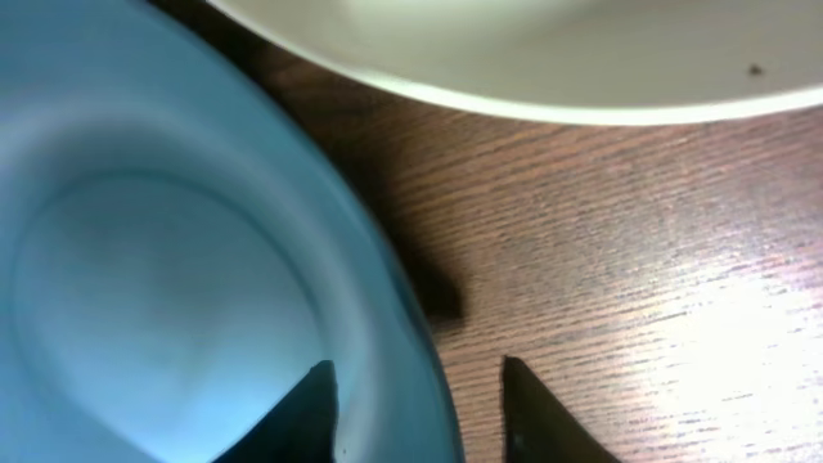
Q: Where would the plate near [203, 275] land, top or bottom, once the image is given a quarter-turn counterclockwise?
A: Bottom
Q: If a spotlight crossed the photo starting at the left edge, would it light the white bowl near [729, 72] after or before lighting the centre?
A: After
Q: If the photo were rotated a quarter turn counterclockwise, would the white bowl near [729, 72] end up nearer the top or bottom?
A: Top
